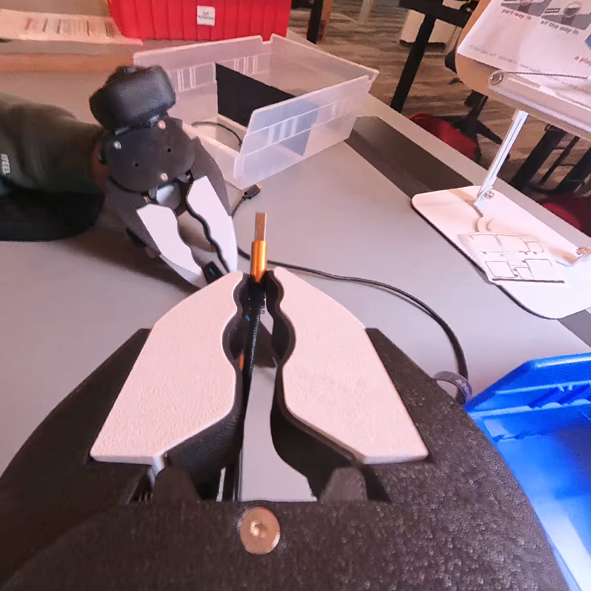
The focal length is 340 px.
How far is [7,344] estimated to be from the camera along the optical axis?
23.6cm

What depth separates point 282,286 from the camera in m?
0.114

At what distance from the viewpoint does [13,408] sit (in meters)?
0.210

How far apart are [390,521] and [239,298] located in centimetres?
7.4

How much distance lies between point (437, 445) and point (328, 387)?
0.024 metres

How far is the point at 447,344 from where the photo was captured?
1.079 feet

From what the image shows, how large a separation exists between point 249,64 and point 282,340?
2.045 ft

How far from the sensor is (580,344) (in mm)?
364

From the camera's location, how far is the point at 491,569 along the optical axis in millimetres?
49

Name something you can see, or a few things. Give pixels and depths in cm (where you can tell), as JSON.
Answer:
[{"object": "clear bin", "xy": [292, 119]}, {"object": "blue bin", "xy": [575, 436], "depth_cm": 28.8}, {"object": "orange USB-A plug", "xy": [258, 254], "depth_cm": 13.4}, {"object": "hub", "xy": [211, 269]}]

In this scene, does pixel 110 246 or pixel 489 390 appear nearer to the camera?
pixel 489 390

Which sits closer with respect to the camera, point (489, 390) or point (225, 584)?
point (225, 584)

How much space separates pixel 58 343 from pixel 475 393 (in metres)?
0.341

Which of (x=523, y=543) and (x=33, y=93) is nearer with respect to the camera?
(x=523, y=543)

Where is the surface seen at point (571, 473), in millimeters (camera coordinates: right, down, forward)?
(195, 128, 268)

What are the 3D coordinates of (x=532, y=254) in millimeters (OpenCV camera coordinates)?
(275, -49, 433)

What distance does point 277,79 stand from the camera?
23.97 inches

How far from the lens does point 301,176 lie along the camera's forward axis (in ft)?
1.581
